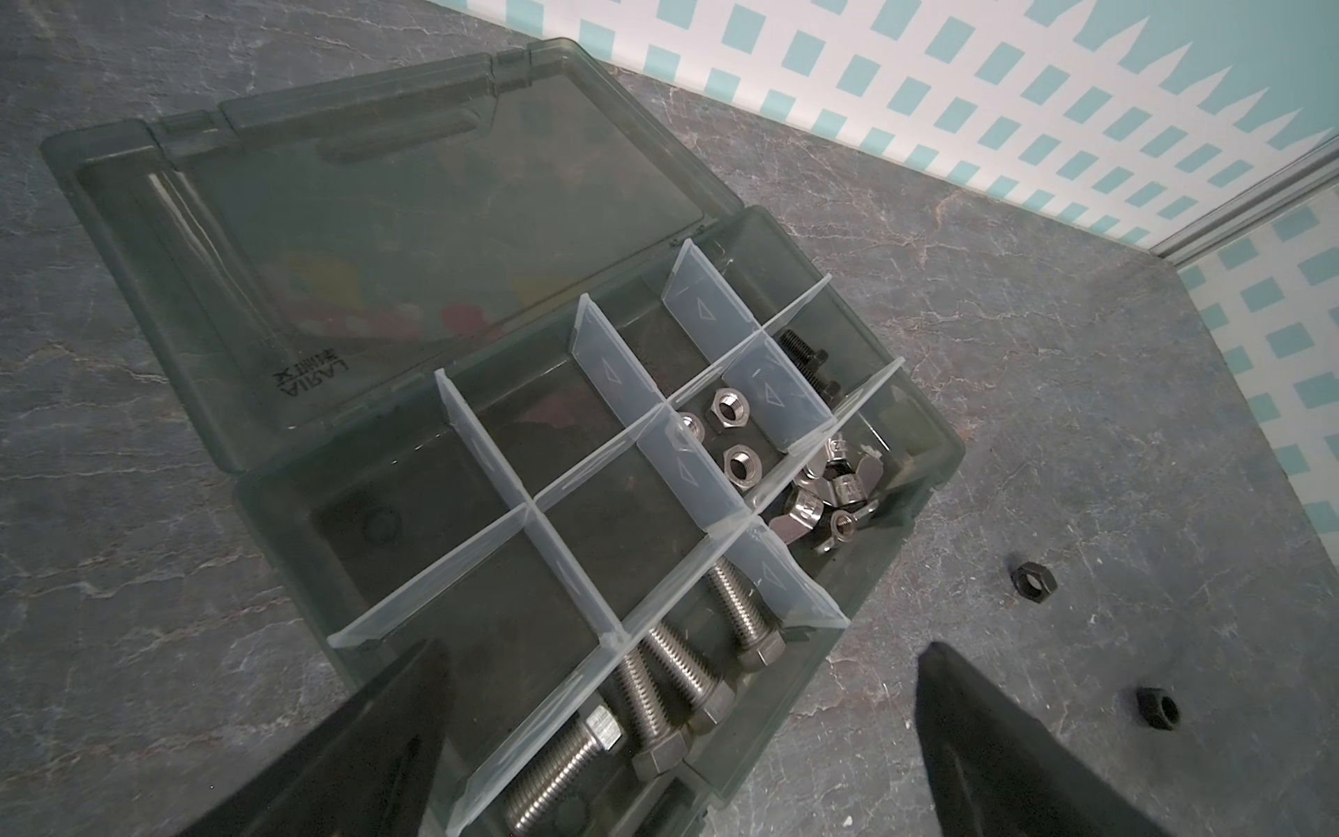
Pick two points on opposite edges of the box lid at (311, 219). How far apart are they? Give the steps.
Real span ≈ 31.7 cm
Endpoints: (135, 314), (598, 66)
Span in the image = sqrt((598 - 135)^2 + (314 - 66)^2) = 525 px
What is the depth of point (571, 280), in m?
0.293
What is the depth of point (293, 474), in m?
0.180
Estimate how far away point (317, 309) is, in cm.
23.7
